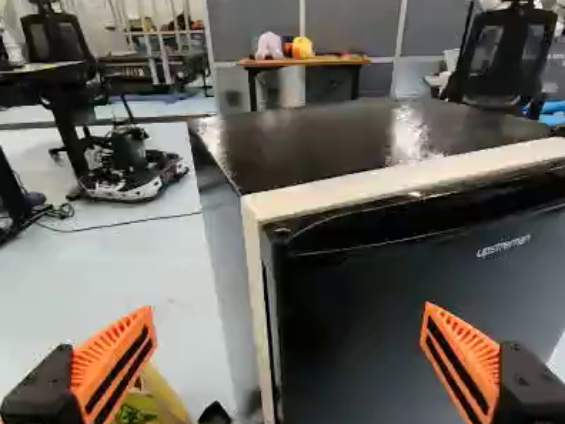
Looking through the camera, the spot at pixel (530, 254) is about 35 centimetres away.
Looking through the camera, the spot at pixel (438, 24) is about 298 centimetres away.
Looking through the camera, the spot at pixel (447, 164) is about 34 centimetres away.
Looking through the camera, the spot at pixel (147, 264) is about 159 centimetres away.
